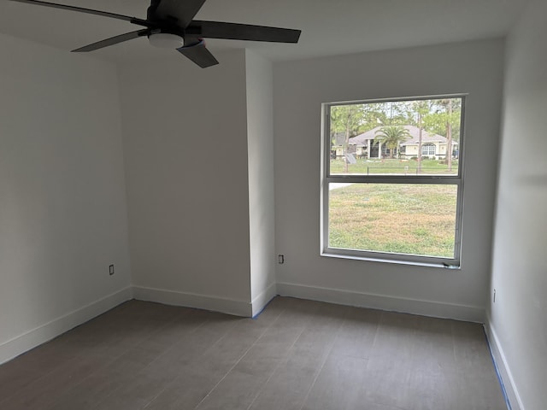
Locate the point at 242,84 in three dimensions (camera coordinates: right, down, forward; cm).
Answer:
(-28, -106, 326)

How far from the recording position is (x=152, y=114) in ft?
11.9

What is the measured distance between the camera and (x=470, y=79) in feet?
10.2

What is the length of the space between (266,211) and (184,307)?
128 centimetres

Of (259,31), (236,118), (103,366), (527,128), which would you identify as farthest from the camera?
(236,118)

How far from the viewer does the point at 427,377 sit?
2.53 metres

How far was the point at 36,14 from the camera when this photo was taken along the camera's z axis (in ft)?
7.70

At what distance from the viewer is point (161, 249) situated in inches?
150

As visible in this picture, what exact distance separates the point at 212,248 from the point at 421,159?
215 centimetres

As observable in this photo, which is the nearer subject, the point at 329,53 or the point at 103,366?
the point at 103,366

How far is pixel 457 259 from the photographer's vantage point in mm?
3412

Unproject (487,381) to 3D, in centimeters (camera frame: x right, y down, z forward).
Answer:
(143, 118, 247)

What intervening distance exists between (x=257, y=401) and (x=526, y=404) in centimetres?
151

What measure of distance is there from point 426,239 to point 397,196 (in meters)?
0.49

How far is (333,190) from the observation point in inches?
149

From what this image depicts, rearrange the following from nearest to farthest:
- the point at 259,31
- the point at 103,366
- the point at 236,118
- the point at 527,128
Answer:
1. the point at 259,31
2. the point at 527,128
3. the point at 103,366
4. the point at 236,118

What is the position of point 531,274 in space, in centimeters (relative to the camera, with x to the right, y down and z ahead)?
(140, 38, 200)

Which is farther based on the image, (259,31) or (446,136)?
(446,136)

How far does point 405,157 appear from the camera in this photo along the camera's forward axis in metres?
3.50

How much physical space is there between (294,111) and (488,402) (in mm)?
2824

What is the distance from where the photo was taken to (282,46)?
313cm

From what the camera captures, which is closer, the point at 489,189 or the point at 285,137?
the point at 489,189

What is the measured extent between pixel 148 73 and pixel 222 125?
3.11ft
